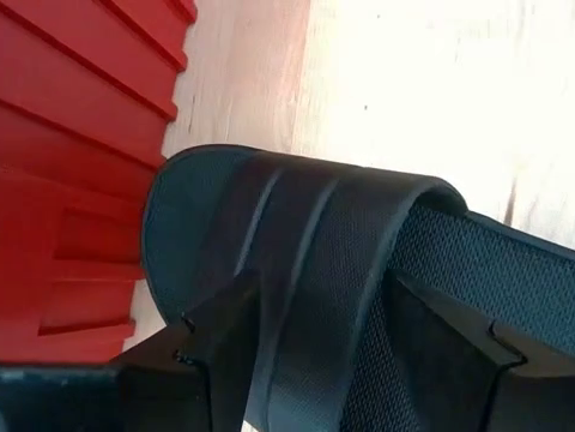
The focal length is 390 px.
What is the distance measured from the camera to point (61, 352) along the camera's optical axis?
0.165m

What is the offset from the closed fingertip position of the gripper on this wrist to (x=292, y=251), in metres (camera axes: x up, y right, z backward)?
(0.009, -0.005, -0.012)

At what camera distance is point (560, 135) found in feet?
0.533

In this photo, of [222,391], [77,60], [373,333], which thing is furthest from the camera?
[77,60]

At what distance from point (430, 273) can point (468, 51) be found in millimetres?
117

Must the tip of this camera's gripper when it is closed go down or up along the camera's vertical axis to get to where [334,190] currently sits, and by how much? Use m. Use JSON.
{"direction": "up", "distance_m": 0.028}

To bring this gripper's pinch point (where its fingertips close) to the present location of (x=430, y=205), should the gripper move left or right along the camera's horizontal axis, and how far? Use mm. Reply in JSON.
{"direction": "right", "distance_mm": 38}

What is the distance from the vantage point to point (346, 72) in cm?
20.2

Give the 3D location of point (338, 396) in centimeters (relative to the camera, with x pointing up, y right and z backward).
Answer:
(-4.9, 1.4, -10.6)

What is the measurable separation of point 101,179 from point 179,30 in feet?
0.344

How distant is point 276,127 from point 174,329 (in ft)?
0.521

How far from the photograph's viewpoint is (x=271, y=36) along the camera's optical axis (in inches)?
8.76

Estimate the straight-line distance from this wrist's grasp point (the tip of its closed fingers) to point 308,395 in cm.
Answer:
3.2

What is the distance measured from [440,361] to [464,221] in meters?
0.065

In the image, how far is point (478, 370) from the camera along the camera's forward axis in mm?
62

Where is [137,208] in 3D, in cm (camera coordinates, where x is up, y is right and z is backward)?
(0.4, -8.0, -20.4)

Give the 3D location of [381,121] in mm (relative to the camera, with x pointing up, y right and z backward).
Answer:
(46, 46, -190)

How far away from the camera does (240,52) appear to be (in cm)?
22.8

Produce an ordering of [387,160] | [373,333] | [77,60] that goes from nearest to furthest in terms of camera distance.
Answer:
[373,333] → [77,60] → [387,160]

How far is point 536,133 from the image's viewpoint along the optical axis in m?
0.166

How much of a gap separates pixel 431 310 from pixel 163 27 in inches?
7.99

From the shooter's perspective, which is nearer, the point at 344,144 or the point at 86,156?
the point at 86,156

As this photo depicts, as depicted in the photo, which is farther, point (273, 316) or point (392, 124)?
point (392, 124)

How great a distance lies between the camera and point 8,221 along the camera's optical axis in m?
0.136

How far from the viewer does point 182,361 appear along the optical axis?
57mm

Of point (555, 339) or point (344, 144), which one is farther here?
point (344, 144)

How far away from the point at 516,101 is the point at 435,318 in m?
0.137
